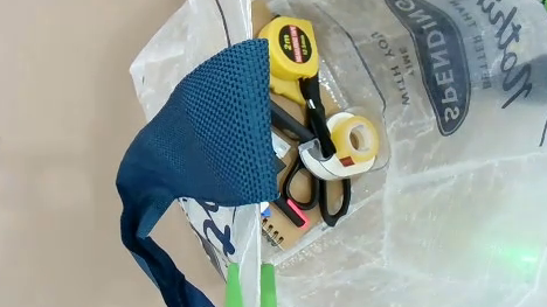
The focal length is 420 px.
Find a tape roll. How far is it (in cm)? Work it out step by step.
Pixel: (352, 134)
Edges: (349, 118), (362, 162)
Apparent span = √((362 - 349)² + (162 - 118)²) = 46 px
Physical span ≈ 3.3 cm
Depth = focal length · physical span / apparent span = 420 · 3.3 / 46 = 30.1 cm
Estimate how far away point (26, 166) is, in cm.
34.5
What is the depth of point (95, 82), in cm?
36.2
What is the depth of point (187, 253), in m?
0.397
